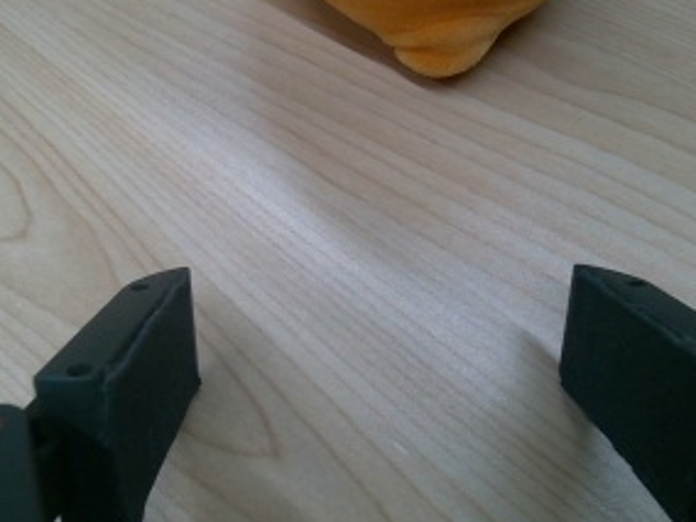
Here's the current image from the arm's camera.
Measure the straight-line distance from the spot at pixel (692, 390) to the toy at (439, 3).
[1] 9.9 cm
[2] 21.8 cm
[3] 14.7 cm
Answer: [1] 9.9 cm
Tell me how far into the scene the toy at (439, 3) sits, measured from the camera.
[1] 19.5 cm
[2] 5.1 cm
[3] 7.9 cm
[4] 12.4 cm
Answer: [4] 12.4 cm
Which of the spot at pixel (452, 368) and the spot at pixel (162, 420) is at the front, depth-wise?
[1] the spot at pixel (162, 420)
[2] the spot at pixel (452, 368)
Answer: [1] the spot at pixel (162, 420)
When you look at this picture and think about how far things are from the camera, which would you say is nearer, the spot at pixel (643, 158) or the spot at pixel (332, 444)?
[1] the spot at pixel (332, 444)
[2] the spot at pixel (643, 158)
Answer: [1] the spot at pixel (332, 444)
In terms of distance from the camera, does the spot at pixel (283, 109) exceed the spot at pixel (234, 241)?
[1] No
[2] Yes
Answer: [2] Yes
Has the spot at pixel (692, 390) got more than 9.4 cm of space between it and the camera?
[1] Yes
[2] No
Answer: [2] No
